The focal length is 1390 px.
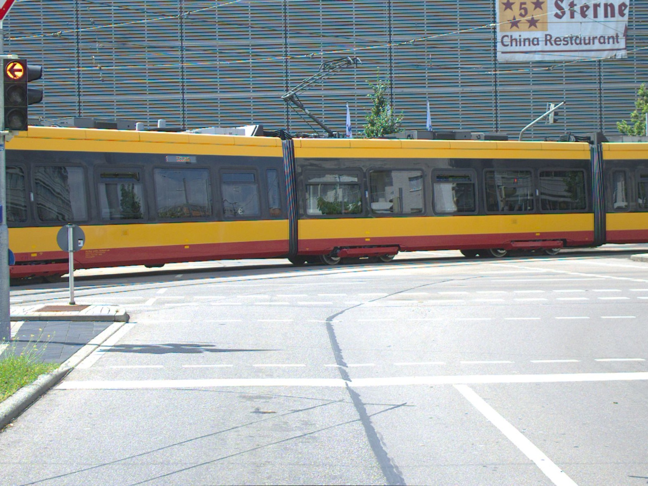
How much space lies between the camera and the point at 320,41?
234ft

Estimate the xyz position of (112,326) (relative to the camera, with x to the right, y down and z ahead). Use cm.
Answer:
(-274, 108, 1794)

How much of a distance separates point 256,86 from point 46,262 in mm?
43201

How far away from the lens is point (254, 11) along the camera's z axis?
71.3 metres

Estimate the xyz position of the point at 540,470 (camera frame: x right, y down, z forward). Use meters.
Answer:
(1.30, 1.35, 8.32)

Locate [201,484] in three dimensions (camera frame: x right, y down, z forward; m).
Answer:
(-0.69, 1.36, 7.85)

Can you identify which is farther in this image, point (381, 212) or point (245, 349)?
point (381, 212)

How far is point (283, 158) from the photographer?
1384 inches

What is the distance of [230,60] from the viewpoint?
7139 cm

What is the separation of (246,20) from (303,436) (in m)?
63.1

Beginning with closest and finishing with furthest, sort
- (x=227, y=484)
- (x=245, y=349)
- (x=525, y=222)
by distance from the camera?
1. (x=227, y=484)
2. (x=245, y=349)
3. (x=525, y=222)

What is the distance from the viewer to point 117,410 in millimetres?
10685

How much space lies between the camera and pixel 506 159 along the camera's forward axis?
129ft

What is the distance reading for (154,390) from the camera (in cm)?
1192

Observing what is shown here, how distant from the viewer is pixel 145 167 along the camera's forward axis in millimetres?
31362

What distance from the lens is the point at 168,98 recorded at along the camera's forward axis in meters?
71.4

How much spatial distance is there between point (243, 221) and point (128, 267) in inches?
153

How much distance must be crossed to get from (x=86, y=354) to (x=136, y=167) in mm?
16931

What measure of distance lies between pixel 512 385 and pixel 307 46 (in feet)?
197

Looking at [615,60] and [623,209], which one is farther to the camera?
[615,60]

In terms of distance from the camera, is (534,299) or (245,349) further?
(534,299)

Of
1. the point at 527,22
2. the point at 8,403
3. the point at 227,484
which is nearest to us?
the point at 227,484

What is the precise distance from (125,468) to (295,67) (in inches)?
2514
